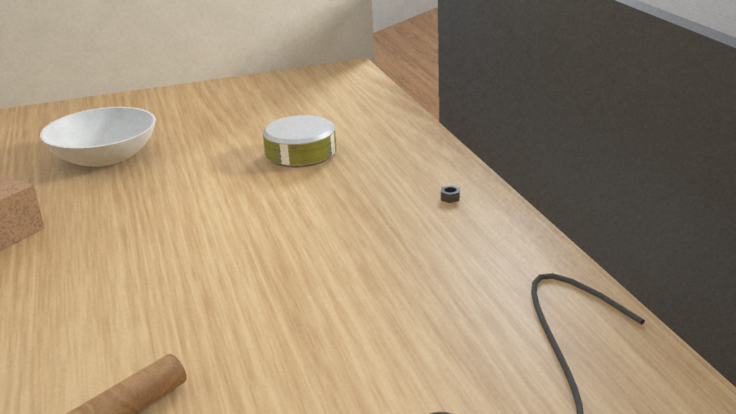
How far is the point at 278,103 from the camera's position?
4.032 feet

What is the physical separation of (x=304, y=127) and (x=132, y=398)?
1.580ft

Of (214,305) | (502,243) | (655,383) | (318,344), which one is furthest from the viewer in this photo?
(502,243)

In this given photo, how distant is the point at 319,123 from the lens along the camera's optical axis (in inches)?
41.60

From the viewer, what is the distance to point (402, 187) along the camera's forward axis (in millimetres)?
969

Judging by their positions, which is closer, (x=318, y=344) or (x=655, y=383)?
(x=655, y=383)

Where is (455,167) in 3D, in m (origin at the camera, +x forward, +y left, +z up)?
(1.011, -0.099, 0.045)

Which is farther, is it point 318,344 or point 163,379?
point 318,344

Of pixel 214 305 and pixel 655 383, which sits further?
pixel 214 305

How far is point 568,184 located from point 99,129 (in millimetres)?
589

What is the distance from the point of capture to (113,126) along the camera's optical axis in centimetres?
112.8

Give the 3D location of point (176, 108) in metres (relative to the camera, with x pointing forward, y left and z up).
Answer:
(1.234, 0.264, 0.136)

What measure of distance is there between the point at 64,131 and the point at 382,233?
1.521 ft

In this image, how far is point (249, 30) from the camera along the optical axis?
1327 millimetres

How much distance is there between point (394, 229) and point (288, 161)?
0.650 feet

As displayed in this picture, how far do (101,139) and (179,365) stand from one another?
0.54m

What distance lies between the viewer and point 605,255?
3.434 ft

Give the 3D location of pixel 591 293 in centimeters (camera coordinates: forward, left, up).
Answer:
(76.0, -18.9, -7.4)

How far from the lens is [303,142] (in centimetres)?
101.5

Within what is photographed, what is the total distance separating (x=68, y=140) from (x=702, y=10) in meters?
1.50

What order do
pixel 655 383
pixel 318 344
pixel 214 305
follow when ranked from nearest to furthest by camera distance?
pixel 655 383 < pixel 318 344 < pixel 214 305

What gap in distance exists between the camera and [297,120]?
1070mm

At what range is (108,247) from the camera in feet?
2.88
